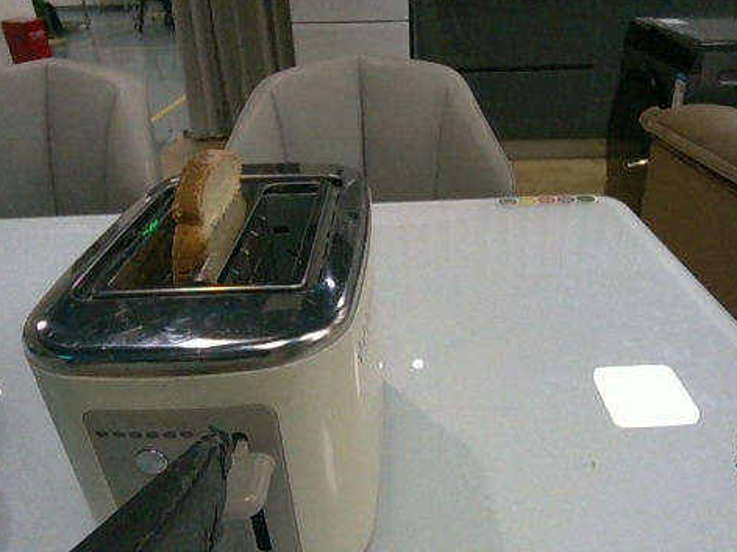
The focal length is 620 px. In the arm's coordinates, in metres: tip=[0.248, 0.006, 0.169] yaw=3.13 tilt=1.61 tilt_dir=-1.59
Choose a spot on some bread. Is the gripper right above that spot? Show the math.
Bread: pixel (206, 214)
Going straight down, the gripper lands: below the picture
Gap right in the picture: about -0.119 m
Gap up in the picture: about 0.244 m
Picture right, in the arm's axes = (cos(yaw), sin(yaw)) = (cos(3.13), sin(3.13)) = (-1.000, 0.012)
Picture up, in the arm's axes = (-sin(yaw), cos(yaw)) = (-0.012, -1.000)
Move = gap right * picture right + gap up * picture up = -0.119 * (-1.000, 0.012) + 0.244 * (-0.012, -1.000) = (0.116, -0.245) m
New position = tip + move = (0.248, 0.006) + (0.116, -0.245) = (0.364, -0.239) m
Distance to move = sqrt(0.116^2 + (-0.245)^2) = 0.271 m
Lined up (within 0.02 m)? 0.271 >= 0.02, so no
